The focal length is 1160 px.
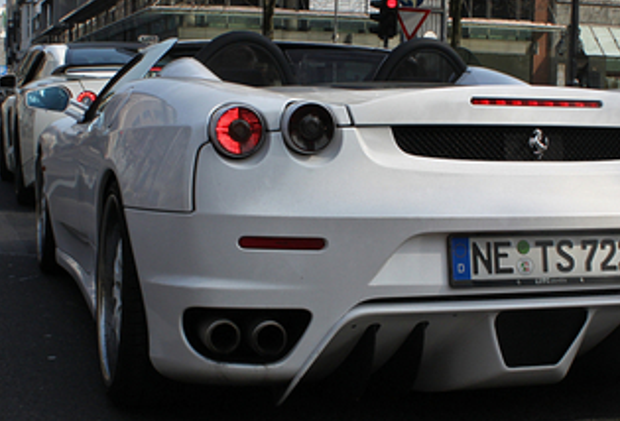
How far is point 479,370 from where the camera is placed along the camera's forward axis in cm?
327

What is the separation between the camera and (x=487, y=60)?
53.8 meters

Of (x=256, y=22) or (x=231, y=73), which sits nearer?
(x=231, y=73)

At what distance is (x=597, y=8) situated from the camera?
185 ft

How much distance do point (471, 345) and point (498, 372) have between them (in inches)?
4.6

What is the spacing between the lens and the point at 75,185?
4.99 m

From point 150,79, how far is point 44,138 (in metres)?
2.42

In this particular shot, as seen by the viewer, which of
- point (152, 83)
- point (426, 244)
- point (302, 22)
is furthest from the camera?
point (302, 22)

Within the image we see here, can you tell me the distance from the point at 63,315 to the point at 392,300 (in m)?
2.65

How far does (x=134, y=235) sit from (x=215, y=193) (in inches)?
18.0

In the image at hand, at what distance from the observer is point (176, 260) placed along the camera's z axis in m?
3.23

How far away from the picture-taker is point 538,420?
3734mm

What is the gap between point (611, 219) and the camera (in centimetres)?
331

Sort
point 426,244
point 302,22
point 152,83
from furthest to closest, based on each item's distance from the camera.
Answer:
point 302,22 → point 152,83 → point 426,244

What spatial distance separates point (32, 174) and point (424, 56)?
6036 millimetres

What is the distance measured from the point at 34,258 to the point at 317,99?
426 centimetres

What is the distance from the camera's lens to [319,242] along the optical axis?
3113 mm

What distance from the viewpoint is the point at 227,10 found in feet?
162

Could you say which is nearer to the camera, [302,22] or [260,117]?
[260,117]

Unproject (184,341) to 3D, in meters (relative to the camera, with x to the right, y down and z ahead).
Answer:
(-0.35, 0.36, 3.24)

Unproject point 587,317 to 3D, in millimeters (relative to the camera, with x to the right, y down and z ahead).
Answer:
(781, 302, 3266)

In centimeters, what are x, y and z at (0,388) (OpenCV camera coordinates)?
(-108, 62, 409)
